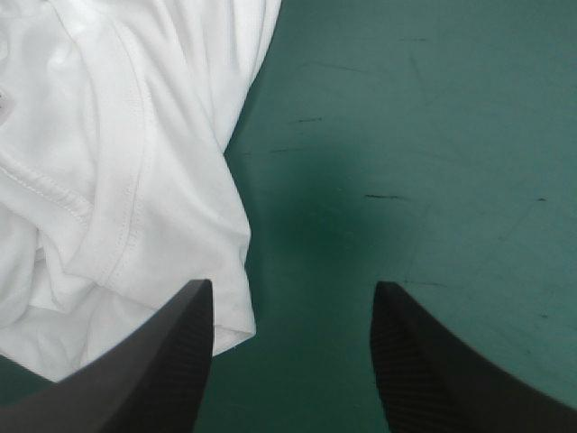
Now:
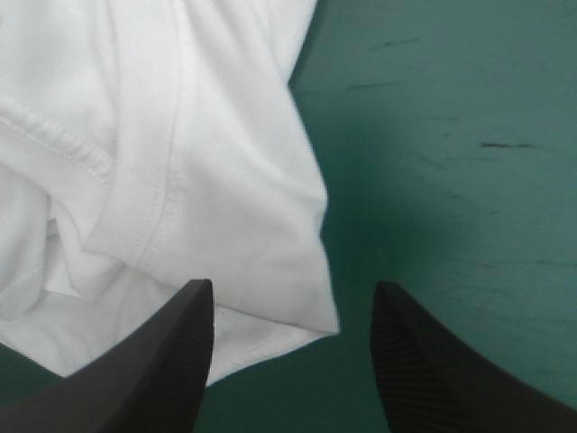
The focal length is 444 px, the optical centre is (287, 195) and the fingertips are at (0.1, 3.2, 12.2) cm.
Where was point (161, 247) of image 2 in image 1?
[124, 270]
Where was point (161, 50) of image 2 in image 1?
[131, 126]
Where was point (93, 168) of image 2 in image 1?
[75, 210]
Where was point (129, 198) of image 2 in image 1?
[101, 234]
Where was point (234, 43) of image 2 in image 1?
[185, 124]
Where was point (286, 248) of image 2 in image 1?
[218, 271]
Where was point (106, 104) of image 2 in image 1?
[88, 164]
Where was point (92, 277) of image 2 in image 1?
[70, 294]
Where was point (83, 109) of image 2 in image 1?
[70, 168]
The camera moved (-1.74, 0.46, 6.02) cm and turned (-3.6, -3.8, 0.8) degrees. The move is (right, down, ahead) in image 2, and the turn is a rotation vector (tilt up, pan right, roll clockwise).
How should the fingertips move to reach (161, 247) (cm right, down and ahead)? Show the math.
Match in image 1: (124, 270)
Lens distortion: small
Corrected for the turn = (124, 270) rotated by (3.6, 3.8, -0.8) degrees = (159, 242)
Shift in y = 242 - 247 = -5 px, too small to triangulate
Estimated depth: about 16.0 cm
Right of the camera = (x - centre x) * depth / focal length = (161 - 287) * 16.0 / 444 = -4.5 cm
Down from the camera = (y - centre y) * depth / focal length = (247 - 195) * 16.0 / 444 = 1.9 cm
From the fingertips = (right, down, depth) - fingertips = (-4.5, 1.9, 16.0) - (0.1, 3.2, 12.2) = (-4.6, -1.3, 3.8) cm
Between the fingers? no
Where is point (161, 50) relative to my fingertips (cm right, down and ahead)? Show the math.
Match in image 1: (131, 126)
Lens distortion: small
Corrected for the turn = (131, 126) rotated by (3.6, 3.8, -0.8) degrees = (161, 101)
Shift in y = 101 - 50 = 51 px
Pixels from centre = 101 - 195 = -94 px
Depth = (focal length * move down - pixels from centre * move ahead) / shift = (444 * 0.46 - (-94) * 6.02) / 51 = (204.24 - (-565.88)) / 51 = 770.12 / 51 = 15.1 cm
Right of the camera = (x - centre x) * depth / focal length = (161 - 287) * 15.1 / 444 = -4.3 cm
Down from the camera = (y - centre y) * depth / focal length = (50 - 195) * 15.1 / 444 = -4.9 cm
From the fingertips = (right, down, depth) - fingertips = (-4.3, -4.9, 15.1) - (0.1, 3.2, 12.2) = (-4.4, -8.1, 2.9) cm
Between the fingers? no
